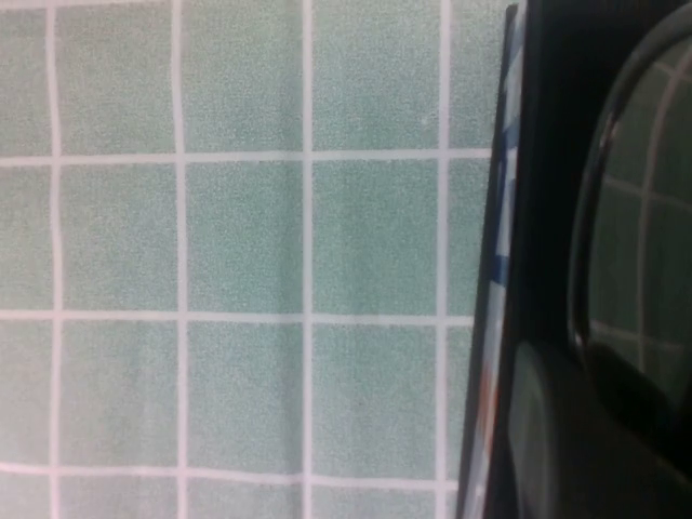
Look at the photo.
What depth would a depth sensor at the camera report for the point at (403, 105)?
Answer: 18.9 centimeters
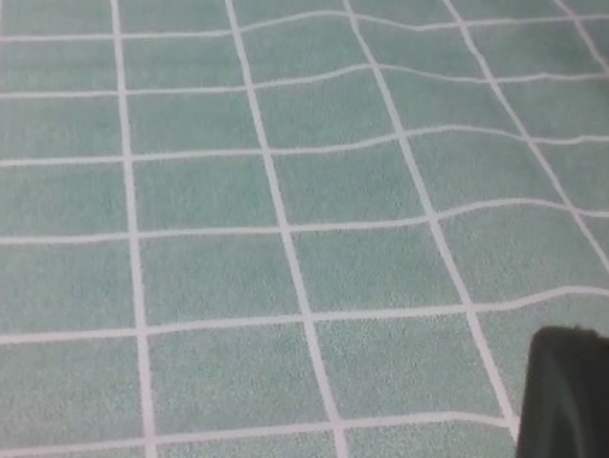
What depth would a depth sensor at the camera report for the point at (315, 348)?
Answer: 29.9 centimeters
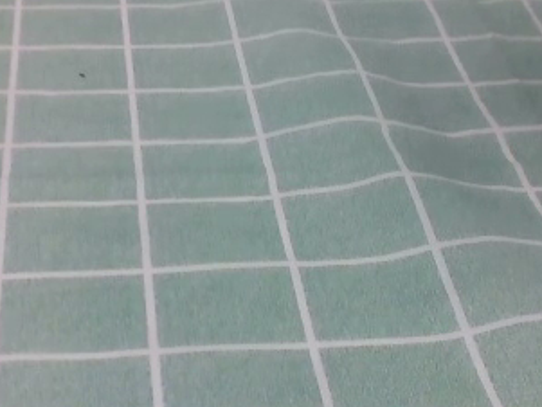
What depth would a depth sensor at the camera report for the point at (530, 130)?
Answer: 43.3 centimeters
